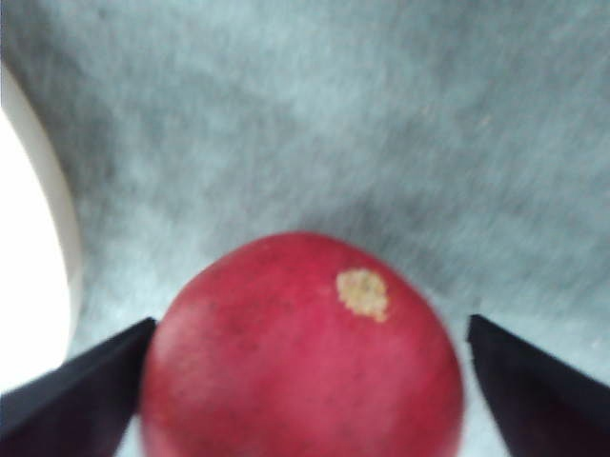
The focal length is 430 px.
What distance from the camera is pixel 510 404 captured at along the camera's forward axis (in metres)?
0.097

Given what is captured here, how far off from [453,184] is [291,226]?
1.95 inches

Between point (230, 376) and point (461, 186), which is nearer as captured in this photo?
point (230, 376)

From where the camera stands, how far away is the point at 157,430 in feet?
0.282

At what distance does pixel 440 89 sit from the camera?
10.9cm

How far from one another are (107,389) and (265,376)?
3.5 centimetres

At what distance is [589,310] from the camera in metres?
0.126

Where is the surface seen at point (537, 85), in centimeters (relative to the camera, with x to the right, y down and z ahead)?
(5.4, -3.4, 10.4)

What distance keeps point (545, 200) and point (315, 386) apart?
7.9cm

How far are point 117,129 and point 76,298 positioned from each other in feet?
0.196

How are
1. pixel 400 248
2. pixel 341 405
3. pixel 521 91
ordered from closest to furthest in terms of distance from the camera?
pixel 341 405 → pixel 521 91 → pixel 400 248

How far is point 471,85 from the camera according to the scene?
0.107 m

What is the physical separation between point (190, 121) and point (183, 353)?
0.226ft

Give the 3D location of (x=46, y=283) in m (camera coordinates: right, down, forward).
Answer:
(-0.091, 0.019, 0.148)

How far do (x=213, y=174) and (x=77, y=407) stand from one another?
0.072m

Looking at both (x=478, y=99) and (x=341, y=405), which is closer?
(x=341, y=405)

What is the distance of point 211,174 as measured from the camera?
13.3 centimetres

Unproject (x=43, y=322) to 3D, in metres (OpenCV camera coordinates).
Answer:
(-0.097, 0.034, 0.155)

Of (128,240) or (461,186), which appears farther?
(128,240)

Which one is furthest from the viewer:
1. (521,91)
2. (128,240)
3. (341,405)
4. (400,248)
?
(128,240)

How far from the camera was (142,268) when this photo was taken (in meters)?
0.155

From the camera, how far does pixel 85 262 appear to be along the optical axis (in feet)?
0.521

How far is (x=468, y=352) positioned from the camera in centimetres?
14.1
